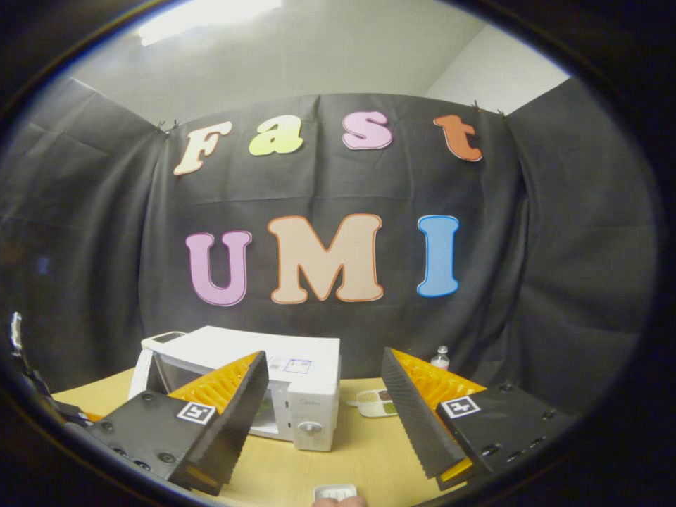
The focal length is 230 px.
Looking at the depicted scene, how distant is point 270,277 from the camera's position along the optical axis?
0.75 meters

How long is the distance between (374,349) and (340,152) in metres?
0.82

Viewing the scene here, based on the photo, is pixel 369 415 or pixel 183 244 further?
pixel 183 244

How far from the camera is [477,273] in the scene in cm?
72.3

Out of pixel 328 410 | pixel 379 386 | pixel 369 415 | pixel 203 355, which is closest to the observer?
pixel 328 410

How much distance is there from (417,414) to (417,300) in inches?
27.88

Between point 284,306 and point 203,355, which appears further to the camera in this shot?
point 284,306

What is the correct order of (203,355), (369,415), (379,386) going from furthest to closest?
(379,386)
(369,415)
(203,355)

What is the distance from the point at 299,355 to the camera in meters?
0.47

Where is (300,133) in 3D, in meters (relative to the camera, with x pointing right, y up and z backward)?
(-0.140, 0.545, -0.778)

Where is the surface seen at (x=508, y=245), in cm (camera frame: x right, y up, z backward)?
(68.7, 4.0, -71.9)

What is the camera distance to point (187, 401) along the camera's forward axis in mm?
61

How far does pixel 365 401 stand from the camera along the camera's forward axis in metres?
0.55

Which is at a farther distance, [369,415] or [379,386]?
[379,386]

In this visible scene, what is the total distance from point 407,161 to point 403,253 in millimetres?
392

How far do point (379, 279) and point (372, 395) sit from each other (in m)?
0.44

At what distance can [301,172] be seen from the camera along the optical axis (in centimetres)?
76.7

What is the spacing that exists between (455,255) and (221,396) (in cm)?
81.8

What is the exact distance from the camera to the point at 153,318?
0.74 metres

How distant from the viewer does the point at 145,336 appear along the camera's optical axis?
68.5 cm

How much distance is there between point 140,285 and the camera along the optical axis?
0.75 meters

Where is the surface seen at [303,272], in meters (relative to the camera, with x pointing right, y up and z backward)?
(-0.113, -0.073, -0.747)

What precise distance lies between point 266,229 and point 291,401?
0.62 meters
